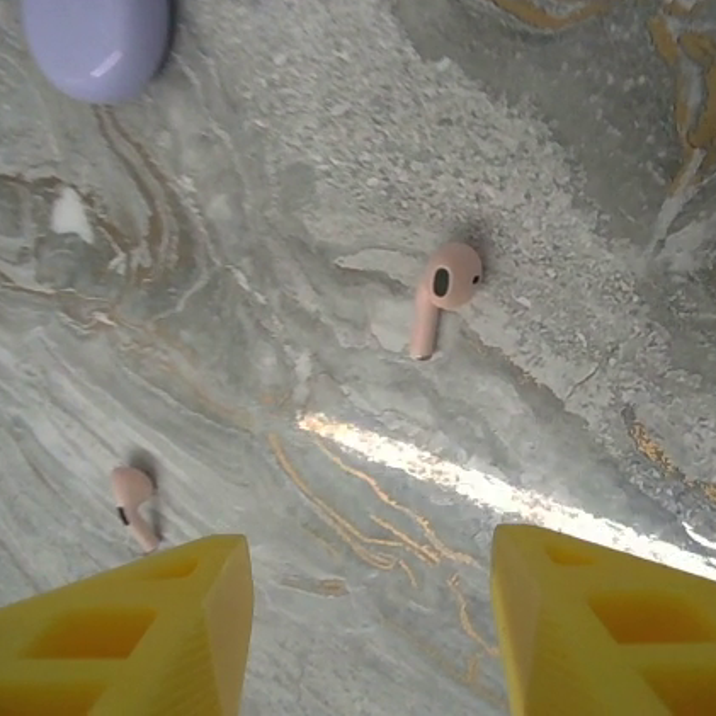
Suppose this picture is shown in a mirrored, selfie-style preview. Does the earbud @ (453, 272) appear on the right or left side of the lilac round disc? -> left
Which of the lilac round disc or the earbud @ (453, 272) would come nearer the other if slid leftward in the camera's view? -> the earbud
